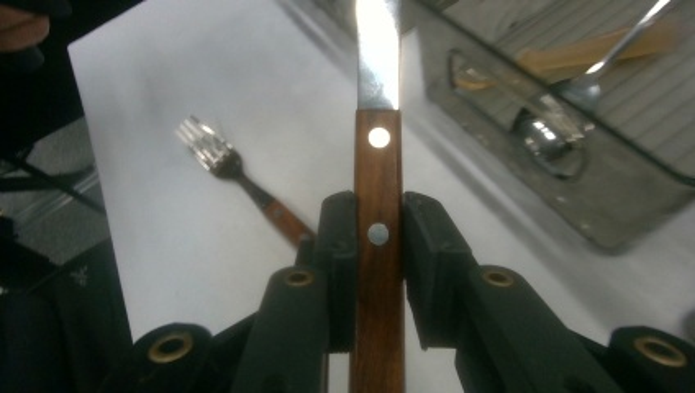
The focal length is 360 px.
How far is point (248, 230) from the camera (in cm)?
23.3
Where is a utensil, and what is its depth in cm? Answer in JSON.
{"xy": [218, 158], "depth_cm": 26.3}
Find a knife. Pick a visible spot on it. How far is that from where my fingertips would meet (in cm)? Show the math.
Where the fingertips would meet: pixel (375, 217), depth ≈ 11.2 cm
Knife: pixel (377, 359), depth ≈ 8.3 cm
Forward = object depth - fingertip depth = 8.3 - 11.2 = -2.9 cm
Right of the fingertips ≈ -0.2 cm
Down from the fingertips ≈ 3.1 cm
Distance = sqrt(forward^2 + right^2 + down^2) = sqrt((-2.9)^2 + (-0.2)^2 + 3.1^2) = 4.2 cm
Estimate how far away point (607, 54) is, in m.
0.208
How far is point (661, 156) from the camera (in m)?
0.186
